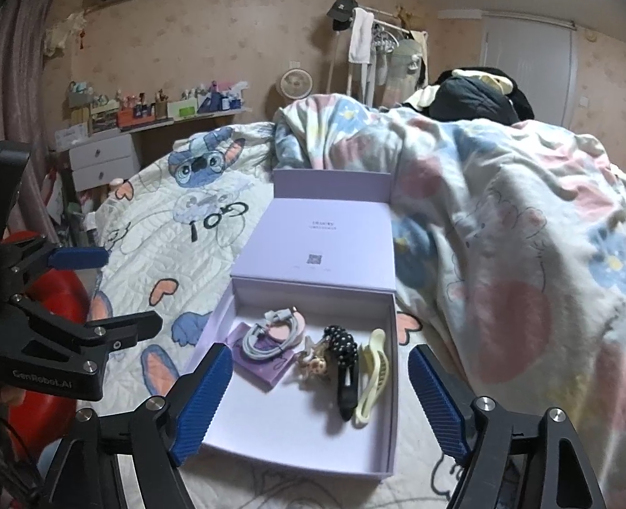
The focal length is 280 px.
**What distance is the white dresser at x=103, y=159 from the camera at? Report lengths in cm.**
Approx. 109.6 cm

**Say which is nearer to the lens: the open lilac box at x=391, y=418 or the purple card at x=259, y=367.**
The open lilac box

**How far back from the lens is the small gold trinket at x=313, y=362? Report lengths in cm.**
Approx. 28.6 cm

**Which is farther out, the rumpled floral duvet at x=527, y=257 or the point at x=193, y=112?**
The point at x=193, y=112

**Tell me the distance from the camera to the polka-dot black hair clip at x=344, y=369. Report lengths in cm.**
Approx. 27.3 cm

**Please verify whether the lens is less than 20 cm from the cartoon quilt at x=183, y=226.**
No

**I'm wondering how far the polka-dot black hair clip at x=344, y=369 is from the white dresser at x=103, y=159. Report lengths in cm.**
Approx. 156.0 cm

